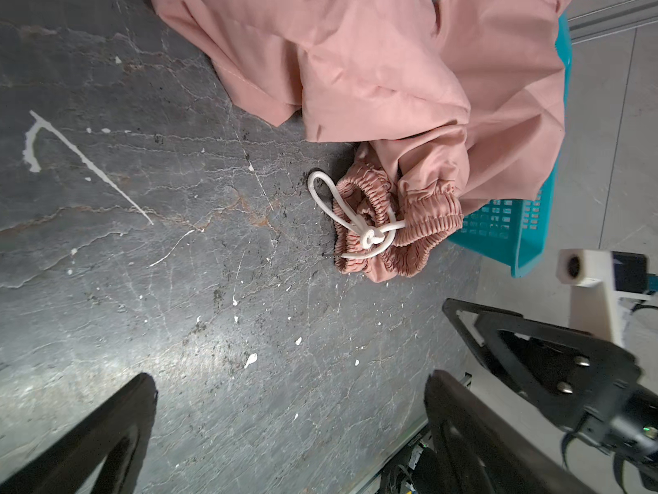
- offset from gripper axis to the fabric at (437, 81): right by 9.7 cm, up by 9.0 cm
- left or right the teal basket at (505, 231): right
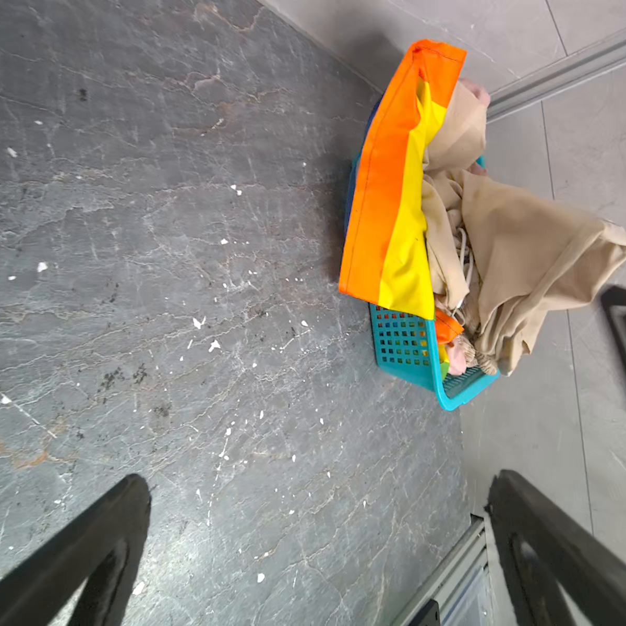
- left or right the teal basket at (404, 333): right
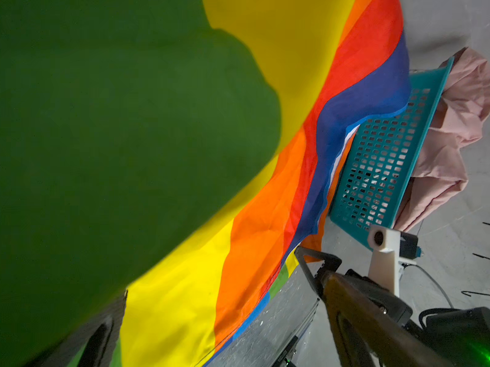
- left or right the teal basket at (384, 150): right
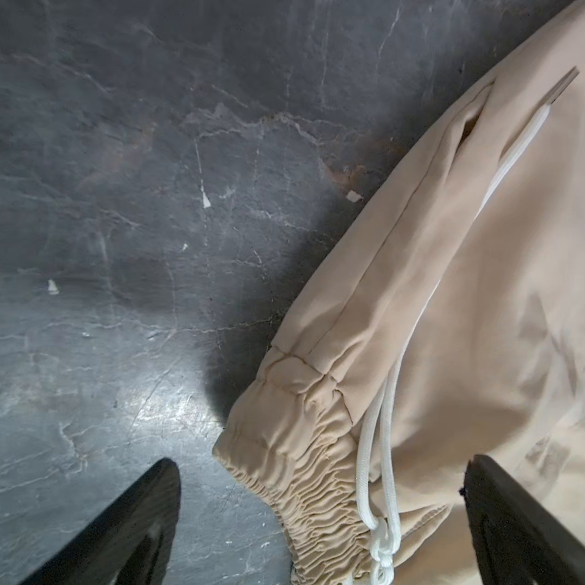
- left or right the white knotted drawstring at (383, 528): right
